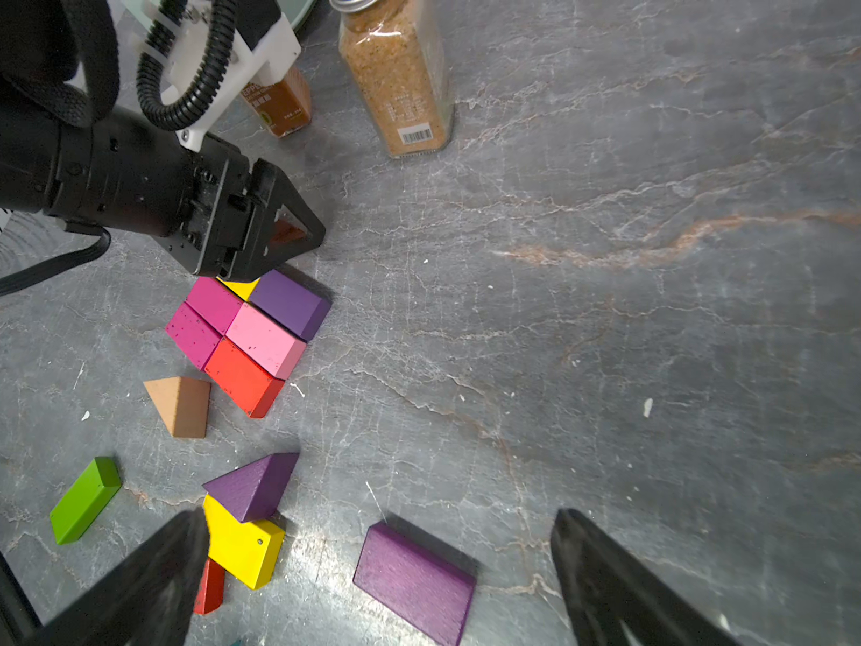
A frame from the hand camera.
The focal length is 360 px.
claw tip to the yellow brick seen at (x=245, y=548) distance:
0.173 m
gripper lateral delta to the purple brick seen at (x=409, y=580):
0.014 m to the right
gripper advance to level with the purple brick seen at (x=409, y=580):
0.047 m
required vertical TCP shift to the purple brick seen at (x=409, y=580), wrist frame:
0.103 m down
